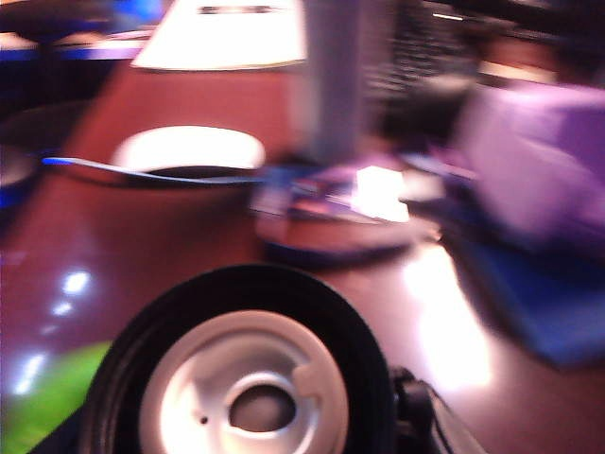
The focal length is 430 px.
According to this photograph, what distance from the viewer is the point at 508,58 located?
1.678ft

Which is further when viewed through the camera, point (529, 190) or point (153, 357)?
point (529, 190)

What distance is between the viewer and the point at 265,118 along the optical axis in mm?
445

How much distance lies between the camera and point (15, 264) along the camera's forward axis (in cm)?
29.5

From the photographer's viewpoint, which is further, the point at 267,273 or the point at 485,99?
the point at 485,99

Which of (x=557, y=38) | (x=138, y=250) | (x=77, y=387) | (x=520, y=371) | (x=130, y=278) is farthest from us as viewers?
(x=557, y=38)

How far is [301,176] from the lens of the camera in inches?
14.07

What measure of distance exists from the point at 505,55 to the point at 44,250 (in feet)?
1.70

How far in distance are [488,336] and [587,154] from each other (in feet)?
0.39

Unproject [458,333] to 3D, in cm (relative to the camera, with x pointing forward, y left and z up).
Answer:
(25.0, -8.8, -6.2)

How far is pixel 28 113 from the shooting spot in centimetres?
106.1

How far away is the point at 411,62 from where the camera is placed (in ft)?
1.50

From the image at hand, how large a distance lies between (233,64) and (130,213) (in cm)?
27.3

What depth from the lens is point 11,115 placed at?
41.83 inches

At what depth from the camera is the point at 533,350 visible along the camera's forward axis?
9.48 inches

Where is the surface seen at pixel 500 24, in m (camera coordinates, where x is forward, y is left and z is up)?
(0.559, -0.249, 0.261)

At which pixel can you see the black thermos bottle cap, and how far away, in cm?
[236, 364], 9.4 cm

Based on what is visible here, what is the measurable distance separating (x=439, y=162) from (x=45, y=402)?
1.018 ft
